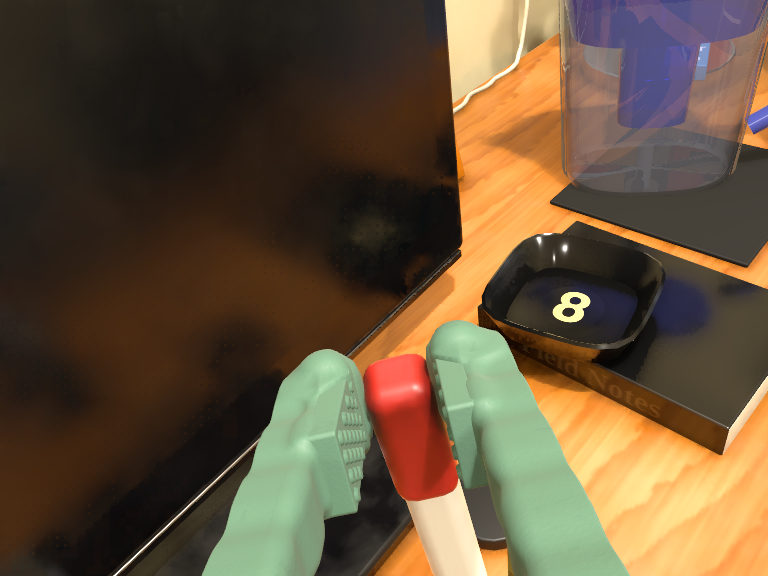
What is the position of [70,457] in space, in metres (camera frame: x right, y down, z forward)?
(-0.161, 0.087, 0.370)

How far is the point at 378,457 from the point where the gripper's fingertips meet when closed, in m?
0.350

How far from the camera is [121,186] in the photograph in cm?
34.2

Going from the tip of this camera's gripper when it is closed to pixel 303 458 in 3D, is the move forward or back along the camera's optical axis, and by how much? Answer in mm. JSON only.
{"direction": "back", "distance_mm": 38}

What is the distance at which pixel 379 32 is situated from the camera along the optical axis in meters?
0.448

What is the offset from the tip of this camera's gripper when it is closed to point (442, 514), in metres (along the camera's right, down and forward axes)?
(0.012, 0.036, 0.017)

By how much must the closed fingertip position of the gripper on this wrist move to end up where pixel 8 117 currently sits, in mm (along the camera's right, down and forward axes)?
(-156, -93, 119)

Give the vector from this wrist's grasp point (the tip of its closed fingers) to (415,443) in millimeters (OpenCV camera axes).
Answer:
(4, 13, -1)

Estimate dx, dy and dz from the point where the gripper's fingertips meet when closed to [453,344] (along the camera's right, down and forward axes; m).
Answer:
(0.012, -0.012, -0.013)

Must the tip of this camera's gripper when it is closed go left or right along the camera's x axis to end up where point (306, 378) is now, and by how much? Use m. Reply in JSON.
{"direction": "left", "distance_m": 0.021}

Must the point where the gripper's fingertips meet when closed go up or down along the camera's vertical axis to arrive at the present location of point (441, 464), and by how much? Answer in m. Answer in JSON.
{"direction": "down", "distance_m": 0.019}

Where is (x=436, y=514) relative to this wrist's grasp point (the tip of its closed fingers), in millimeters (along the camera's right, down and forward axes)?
(10, 36, 17)

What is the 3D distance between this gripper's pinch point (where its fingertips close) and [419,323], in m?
0.463

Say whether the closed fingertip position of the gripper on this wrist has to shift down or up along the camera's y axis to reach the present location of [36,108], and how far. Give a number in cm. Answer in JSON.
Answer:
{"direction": "up", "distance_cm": 9.9}

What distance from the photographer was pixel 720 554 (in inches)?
17.30

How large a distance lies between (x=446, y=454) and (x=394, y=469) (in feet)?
0.044

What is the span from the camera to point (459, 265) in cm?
68.9

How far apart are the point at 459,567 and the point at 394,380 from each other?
71 millimetres

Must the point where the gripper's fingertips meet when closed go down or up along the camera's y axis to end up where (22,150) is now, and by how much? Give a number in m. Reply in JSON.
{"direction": "up", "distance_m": 0.081}
